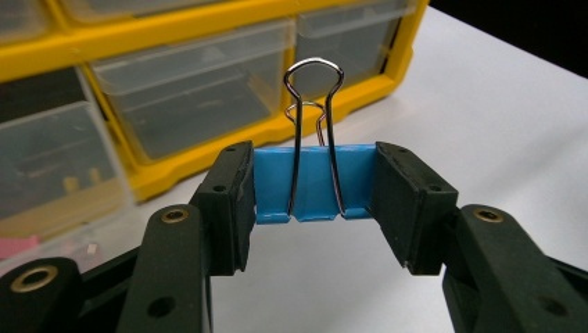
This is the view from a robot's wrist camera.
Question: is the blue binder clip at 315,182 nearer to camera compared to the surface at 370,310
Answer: yes

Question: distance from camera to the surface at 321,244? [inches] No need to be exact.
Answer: 8 in

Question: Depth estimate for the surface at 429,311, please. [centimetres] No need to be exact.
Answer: 18 cm

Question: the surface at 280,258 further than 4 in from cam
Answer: yes

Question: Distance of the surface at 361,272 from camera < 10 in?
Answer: yes

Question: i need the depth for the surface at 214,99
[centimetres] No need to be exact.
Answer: 20 cm

